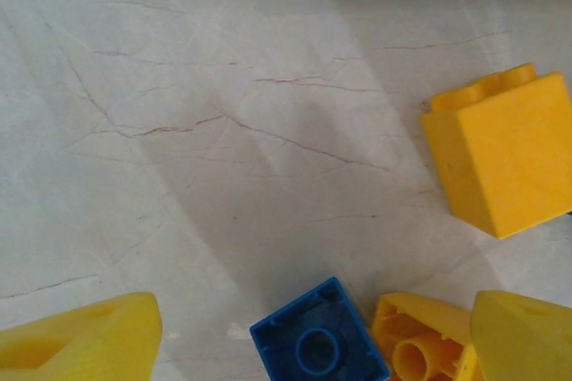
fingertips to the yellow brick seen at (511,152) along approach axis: 3 centimetres
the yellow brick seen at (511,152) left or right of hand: right
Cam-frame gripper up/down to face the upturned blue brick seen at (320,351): down
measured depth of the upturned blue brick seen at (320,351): 12 centimetres
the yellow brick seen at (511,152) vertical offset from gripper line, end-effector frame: up: 3 centimetres
